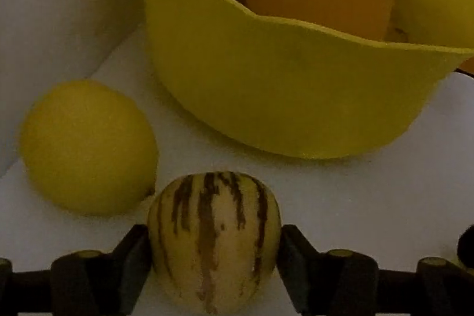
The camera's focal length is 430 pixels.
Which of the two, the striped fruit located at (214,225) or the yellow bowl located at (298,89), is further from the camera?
the yellow bowl
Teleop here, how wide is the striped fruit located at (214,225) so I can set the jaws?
4.2 cm
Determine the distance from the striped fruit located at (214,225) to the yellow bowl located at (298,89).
7.1 cm
